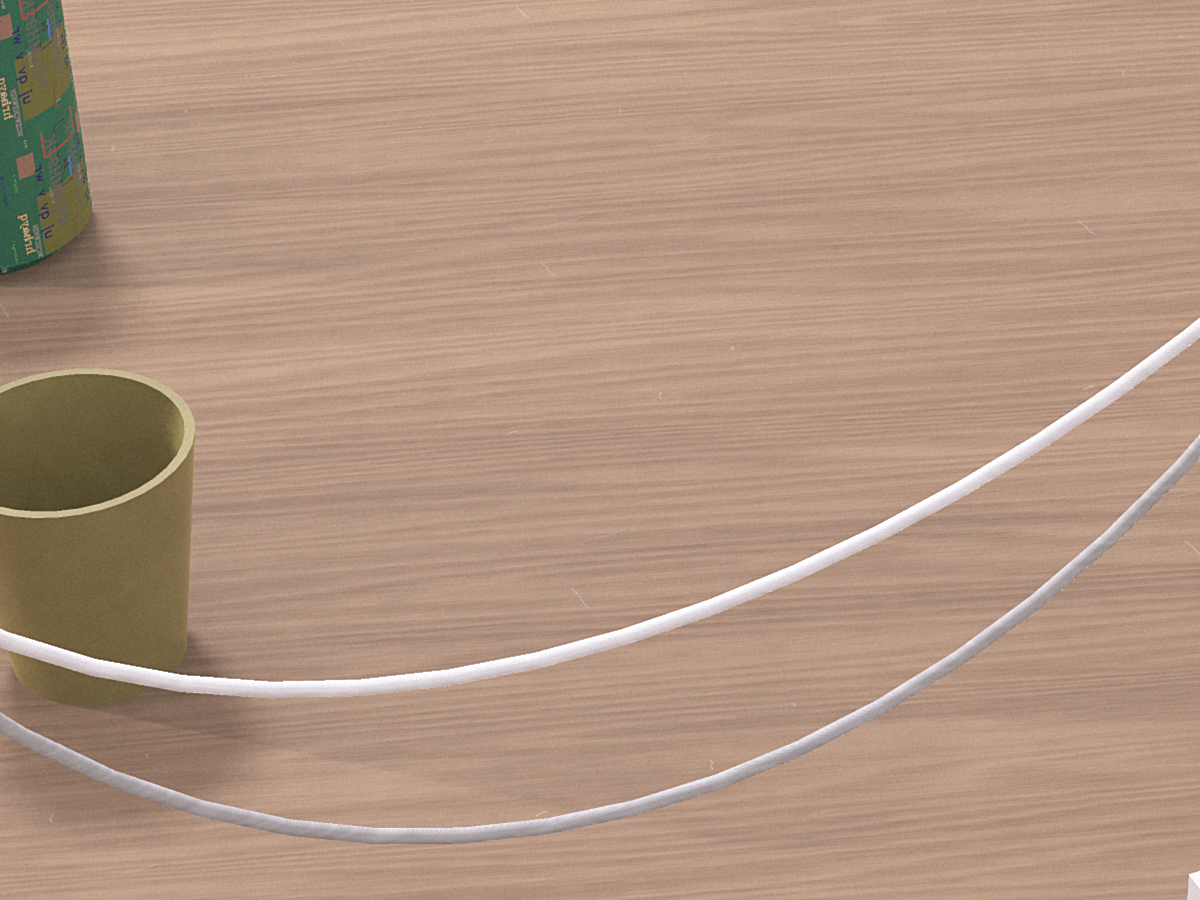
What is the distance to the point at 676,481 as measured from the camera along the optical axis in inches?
45.20

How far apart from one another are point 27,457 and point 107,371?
0.037 metres

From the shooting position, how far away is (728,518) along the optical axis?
1.130 m

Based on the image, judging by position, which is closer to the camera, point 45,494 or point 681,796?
point 681,796

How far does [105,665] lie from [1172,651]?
421 mm

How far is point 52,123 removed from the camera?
124.8 cm

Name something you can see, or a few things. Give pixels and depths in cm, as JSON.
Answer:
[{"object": "cup", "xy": [100, 552], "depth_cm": 102.8}]

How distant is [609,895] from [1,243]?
394 millimetres

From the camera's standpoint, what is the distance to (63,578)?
1.032 metres

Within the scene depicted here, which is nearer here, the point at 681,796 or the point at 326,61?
the point at 681,796

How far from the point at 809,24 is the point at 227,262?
0.266m

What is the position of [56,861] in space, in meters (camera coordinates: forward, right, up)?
(1.013, -0.154, -0.117)

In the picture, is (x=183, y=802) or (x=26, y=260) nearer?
(x=183, y=802)

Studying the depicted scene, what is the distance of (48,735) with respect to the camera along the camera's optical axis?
41.68 inches

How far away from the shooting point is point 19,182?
1.247 metres

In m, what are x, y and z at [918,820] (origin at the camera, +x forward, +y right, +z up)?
(1.009, 0.090, -0.105)

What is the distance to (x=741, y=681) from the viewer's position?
1.063 metres

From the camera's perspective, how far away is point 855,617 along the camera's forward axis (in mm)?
1086
